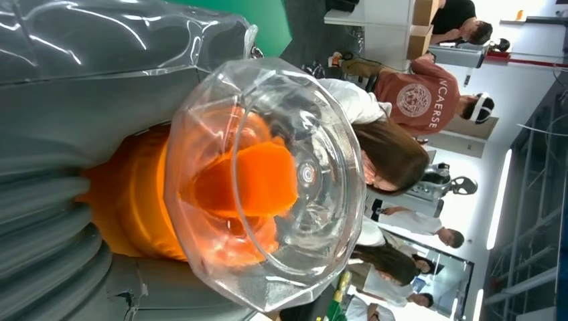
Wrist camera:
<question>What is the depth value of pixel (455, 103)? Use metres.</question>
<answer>The depth is 2.06 metres.</answer>
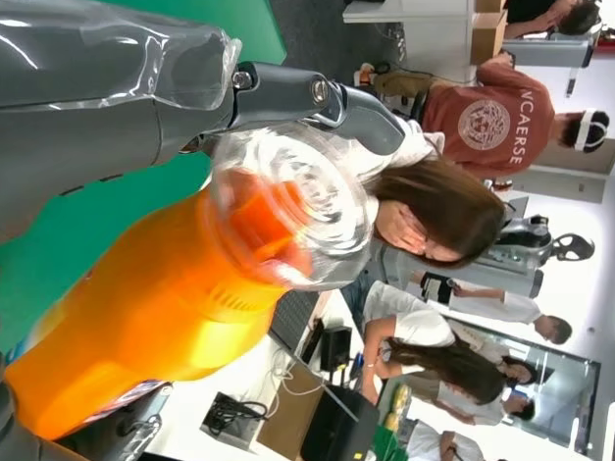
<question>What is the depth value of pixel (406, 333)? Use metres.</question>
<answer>The depth is 1.86 metres.</answer>
